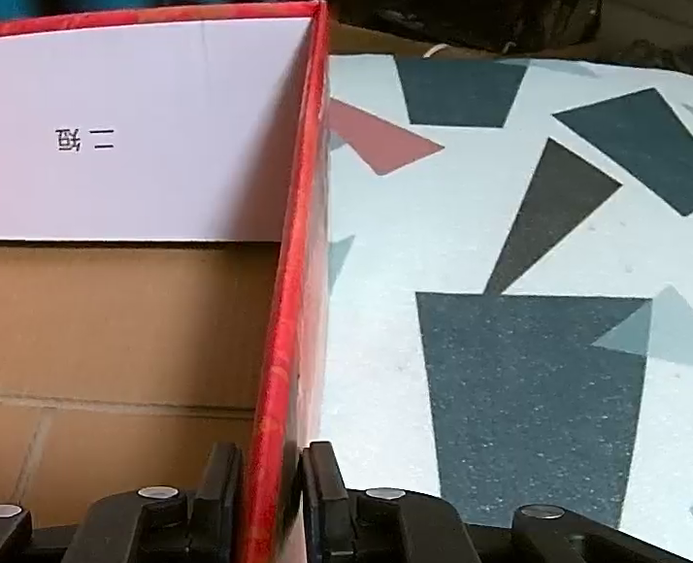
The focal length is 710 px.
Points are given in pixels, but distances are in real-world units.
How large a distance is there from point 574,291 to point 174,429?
0.20m

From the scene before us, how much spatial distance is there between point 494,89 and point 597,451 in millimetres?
317

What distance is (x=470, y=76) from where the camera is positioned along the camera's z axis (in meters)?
0.53

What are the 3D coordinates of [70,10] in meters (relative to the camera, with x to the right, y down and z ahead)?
(-0.235, -0.238, 0.571)

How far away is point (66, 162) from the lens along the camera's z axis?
1.049ft

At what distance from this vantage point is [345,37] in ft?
2.91

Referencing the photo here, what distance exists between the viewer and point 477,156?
44.5cm

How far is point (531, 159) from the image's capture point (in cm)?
44.5

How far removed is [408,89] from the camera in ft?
1.68

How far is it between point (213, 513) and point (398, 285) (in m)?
0.26

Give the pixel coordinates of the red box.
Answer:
(286,292)

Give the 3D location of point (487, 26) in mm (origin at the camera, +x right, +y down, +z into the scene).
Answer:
(195, -342, 933)

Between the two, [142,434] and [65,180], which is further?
[65,180]

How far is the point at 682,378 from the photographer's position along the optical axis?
0.31m

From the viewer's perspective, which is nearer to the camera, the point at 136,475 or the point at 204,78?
the point at 136,475

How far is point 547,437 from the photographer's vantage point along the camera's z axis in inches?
11.27

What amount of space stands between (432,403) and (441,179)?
16.8cm

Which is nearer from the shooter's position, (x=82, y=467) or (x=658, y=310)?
(x=82, y=467)
